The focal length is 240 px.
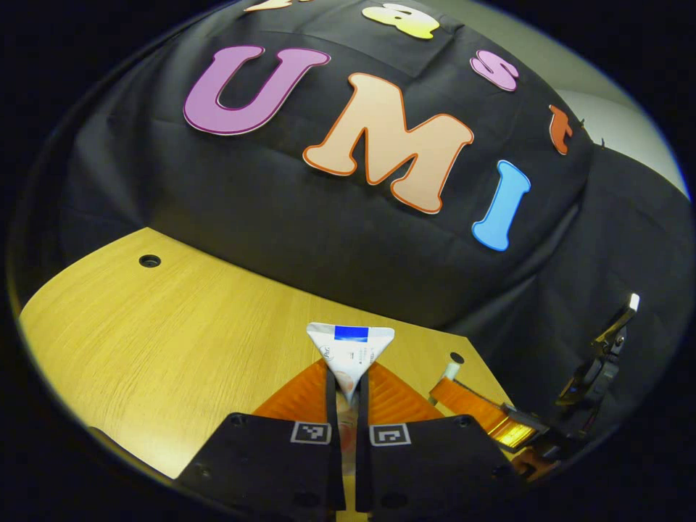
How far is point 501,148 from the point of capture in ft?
1.65

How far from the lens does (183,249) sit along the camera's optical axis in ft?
1.58

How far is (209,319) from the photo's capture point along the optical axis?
34.2 cm

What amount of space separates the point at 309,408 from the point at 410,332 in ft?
1.92

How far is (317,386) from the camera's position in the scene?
10.3 centimetres

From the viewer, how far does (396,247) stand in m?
0.58

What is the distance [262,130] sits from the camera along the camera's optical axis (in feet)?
1.35

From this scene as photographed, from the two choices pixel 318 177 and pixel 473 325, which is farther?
pixel 473 325

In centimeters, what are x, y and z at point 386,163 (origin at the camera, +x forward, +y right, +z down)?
(49.2, 8.7, -25.8)

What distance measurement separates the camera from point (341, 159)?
0.47m

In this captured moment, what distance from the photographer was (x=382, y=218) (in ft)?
1.80

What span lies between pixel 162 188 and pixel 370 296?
0.64 meters

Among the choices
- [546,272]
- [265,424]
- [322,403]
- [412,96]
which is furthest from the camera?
[546,272]

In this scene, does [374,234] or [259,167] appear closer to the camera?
[259,167]

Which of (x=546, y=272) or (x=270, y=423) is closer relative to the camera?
(x=270, y=423)

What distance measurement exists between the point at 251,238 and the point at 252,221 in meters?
0.04

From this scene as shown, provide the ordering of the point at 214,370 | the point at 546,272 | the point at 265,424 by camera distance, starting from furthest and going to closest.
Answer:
the point at 546,272 → the point at 214,370 → the point at 265,424

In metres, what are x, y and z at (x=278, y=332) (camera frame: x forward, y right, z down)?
(0.401, -0.132, 0.151)

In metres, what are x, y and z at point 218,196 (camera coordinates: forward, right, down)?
(0.452, -0.295, -0.169)

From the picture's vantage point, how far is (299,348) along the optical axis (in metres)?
0.39

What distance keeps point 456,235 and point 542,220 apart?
425mm

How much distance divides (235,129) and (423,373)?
73.5 cm

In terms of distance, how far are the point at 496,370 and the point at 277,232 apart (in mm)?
1045
